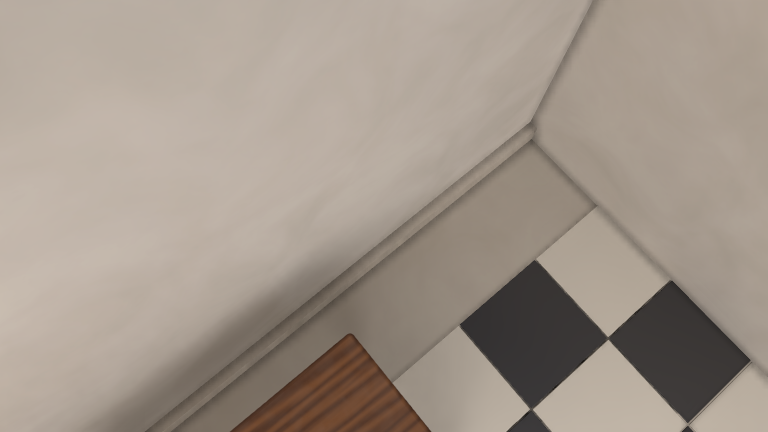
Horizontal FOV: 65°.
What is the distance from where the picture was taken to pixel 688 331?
2.277m

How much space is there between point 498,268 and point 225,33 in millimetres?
1795

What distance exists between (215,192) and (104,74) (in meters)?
0.411

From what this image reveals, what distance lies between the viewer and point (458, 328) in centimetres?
228.4

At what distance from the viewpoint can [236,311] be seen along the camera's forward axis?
5.606 ft

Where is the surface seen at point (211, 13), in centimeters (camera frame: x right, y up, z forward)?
(-20.0, 23.4, 69.6)

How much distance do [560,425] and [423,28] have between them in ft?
5.391

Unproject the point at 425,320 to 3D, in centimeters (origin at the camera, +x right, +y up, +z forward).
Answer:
(15.9, -40.0, 230.1)

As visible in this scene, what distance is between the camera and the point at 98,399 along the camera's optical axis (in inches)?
58.75

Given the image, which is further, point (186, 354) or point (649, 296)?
point (649, 296)

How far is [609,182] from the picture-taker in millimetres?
2245

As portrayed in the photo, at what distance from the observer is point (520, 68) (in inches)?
68.43

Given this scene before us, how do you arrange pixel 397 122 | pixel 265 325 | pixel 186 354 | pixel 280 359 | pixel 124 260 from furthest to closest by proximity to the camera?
1. pixel 280 359
2. pixel 265 325
3. pixel 186 354
4. pixel 397 122
5. pixel 124 260

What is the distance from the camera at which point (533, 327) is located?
2.284 metres

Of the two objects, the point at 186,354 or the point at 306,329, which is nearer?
the point at 186,354

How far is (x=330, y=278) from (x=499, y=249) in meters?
0.686

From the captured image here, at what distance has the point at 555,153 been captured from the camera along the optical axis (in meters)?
2.436

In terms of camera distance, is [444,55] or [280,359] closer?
[444,55]

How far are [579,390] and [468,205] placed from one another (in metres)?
0.813

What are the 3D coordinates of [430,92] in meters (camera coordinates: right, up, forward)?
(0.107, 0.285, 1.389)

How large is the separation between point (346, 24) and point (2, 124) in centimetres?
48.8

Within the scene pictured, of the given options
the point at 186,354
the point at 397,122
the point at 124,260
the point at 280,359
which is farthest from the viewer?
the point at 280,359

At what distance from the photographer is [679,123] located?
5.687 ft
